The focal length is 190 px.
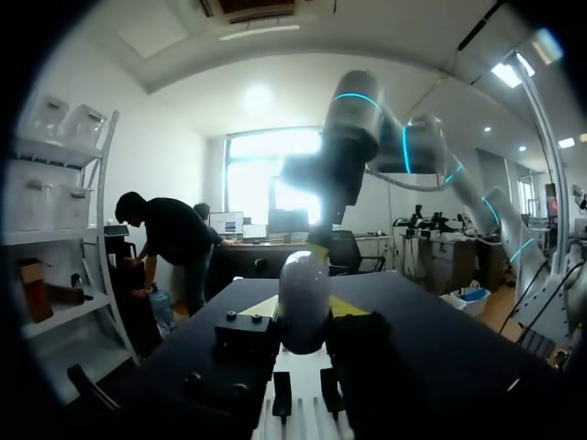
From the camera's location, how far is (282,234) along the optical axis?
8.497 feet

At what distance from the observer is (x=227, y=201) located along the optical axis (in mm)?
3105

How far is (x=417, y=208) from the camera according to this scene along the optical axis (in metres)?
1.982

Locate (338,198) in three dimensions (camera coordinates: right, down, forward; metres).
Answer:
(0.047, -0.033, 0.243)

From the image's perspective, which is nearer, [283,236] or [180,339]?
[180,339]

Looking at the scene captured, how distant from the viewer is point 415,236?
2139 millimetres

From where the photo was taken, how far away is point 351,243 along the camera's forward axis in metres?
2.016

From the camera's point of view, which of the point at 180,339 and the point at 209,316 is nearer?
the point at 180,339

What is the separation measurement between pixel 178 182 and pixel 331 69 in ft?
8.021

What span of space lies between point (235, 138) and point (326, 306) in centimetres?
357.8

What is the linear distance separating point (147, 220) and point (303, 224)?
6.338 feet

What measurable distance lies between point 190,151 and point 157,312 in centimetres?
235.6

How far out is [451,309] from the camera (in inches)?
13.09

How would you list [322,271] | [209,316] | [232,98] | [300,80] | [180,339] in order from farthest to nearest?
[232,98] → [300,80] → [209,316] → [180,339] → [322,271]

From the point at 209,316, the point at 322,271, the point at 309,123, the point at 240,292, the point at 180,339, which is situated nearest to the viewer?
the point at 322,271

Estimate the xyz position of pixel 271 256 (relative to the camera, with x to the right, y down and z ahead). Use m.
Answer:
(-0.356, 0.373, 2.229)

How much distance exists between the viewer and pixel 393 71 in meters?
1.513

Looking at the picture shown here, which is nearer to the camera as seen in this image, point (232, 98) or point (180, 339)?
point (180, 339)

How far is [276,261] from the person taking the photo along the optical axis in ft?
7.253

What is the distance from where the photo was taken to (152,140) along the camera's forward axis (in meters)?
1.640

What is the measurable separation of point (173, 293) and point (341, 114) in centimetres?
253.3

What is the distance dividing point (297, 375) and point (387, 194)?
310.9 cm

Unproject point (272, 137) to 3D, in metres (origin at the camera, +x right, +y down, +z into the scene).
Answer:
(-0.500, -1.485, 3.023)
